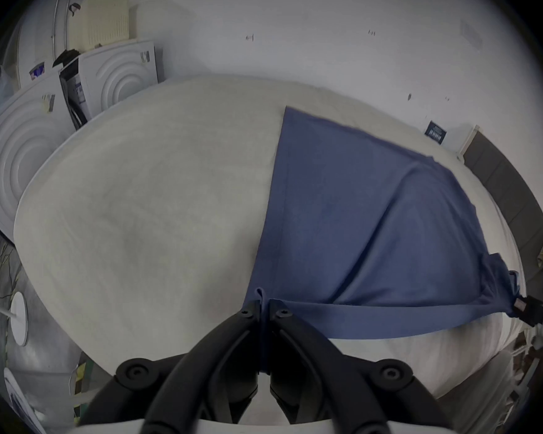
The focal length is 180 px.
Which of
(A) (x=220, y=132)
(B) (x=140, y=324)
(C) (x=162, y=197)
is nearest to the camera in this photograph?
(B) (x=140, y=324)

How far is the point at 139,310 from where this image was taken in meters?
0.11

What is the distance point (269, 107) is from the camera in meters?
0.40

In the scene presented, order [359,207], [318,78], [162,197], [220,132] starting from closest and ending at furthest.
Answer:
[162,197]
[359,207]
[220,132]
[318,78]

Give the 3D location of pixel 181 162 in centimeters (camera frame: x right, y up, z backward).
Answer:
(-13.1, 8.2, -23.2)

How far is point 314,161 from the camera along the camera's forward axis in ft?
0.86

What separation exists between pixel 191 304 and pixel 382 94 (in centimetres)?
125.5

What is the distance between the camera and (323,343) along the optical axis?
61 millimetres

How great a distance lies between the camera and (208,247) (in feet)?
0.53

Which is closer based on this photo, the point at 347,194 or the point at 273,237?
the point at 273,237

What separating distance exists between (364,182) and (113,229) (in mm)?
355

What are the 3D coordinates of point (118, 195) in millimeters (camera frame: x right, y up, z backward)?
(-211, 32, -182)

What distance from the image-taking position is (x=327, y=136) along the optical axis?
32.5 centimetres

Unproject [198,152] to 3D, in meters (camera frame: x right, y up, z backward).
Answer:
(-0.112, 0.101, -0.249)

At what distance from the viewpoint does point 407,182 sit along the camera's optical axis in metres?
0.28

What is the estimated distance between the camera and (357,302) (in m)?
0.14

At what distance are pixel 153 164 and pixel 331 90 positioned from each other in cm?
103.7

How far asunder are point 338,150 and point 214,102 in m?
0.34

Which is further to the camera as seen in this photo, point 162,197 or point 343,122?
point 343,122

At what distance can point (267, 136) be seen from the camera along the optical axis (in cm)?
29.9

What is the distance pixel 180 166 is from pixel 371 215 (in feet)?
0.90

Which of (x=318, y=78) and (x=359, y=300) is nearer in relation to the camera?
(x=359, y=300)

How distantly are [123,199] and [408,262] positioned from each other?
379 mm
